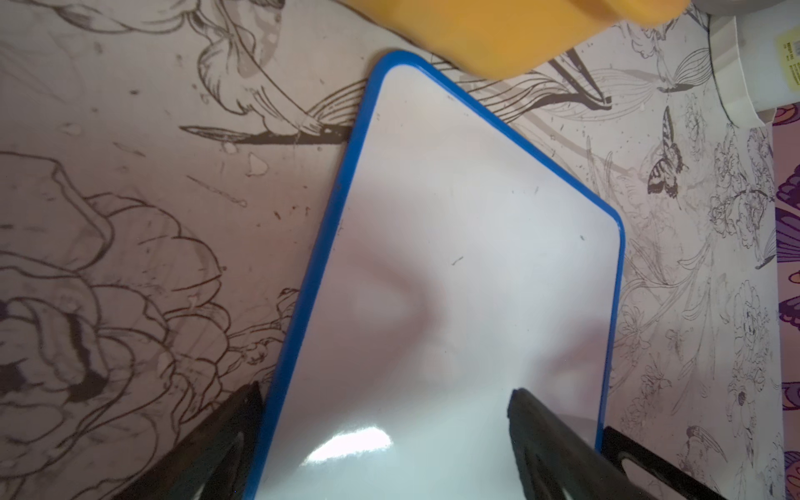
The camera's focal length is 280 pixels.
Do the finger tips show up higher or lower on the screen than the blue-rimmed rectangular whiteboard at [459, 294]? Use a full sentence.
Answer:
The finger tips are lower in the photo.
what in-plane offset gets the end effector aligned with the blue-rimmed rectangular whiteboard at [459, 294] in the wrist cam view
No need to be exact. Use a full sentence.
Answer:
To point right at the blue-rimmed rectangular whiteboard at [459, 294], I need to shift 4 cm right and 1 cm up.
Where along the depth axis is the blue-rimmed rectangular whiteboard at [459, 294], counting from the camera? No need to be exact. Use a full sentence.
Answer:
From where the picture was taken, the blue-rimmed rectangular whiteboard at [459, 294] is about 14 cm away.
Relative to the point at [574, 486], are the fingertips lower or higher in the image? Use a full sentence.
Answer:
The fingertips are higher in the image.
